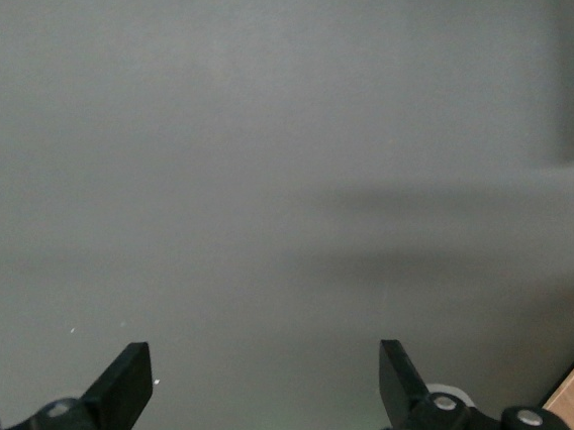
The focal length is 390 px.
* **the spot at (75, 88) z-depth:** 48.9 centimeters.
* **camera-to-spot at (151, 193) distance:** 52.1 centimeters.
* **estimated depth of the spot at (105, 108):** 49.3 centimeters.
